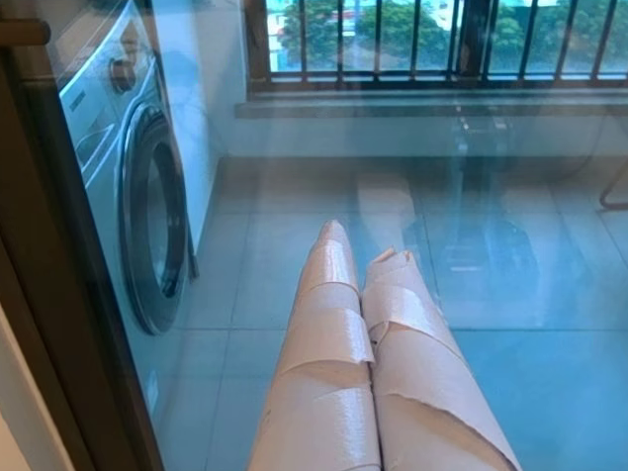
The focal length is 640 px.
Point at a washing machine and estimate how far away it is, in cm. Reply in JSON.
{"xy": [111, 94], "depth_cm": 65.8}
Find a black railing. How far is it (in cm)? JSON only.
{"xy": [481, 22], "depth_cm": 59.9}
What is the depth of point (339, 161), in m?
0.707
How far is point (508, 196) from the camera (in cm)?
72.4
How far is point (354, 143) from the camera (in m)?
0.693
